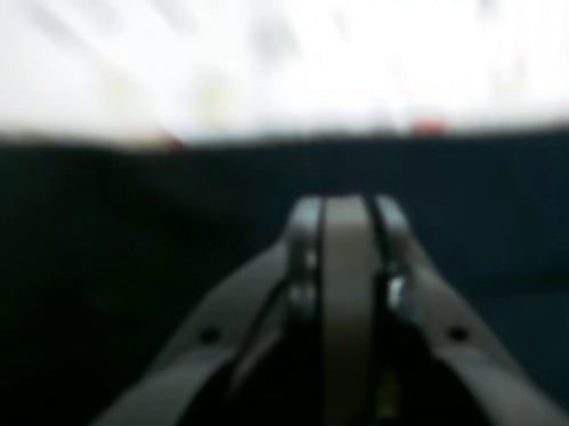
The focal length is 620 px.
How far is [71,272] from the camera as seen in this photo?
14.8 cm

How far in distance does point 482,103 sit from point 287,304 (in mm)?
93

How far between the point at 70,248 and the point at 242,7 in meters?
0.074

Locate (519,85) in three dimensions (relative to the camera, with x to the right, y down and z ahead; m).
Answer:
(0.061, -0.033, 0.160)

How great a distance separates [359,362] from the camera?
96 mm

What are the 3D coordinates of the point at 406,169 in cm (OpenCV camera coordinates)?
(3.0, -1.1, 15.3)

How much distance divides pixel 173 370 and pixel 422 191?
8.8 centimetres

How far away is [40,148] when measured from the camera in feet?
0.522

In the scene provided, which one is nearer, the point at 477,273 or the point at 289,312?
the point at 289,312

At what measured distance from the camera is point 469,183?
0.150m

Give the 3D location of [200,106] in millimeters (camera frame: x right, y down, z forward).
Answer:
(-20, -26, 162)

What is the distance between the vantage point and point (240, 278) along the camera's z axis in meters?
0.102

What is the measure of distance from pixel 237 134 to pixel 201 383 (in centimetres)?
9.1

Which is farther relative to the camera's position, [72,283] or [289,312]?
[72,283]

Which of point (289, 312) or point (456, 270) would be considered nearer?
point (289, 312)

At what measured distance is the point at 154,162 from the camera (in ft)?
0.507

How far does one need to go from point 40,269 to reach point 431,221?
92 millimetres

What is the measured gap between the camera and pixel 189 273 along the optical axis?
0.147 m

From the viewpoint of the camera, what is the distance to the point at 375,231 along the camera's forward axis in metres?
0.108

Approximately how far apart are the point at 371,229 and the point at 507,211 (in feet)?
0.183

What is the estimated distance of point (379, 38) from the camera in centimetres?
16.4
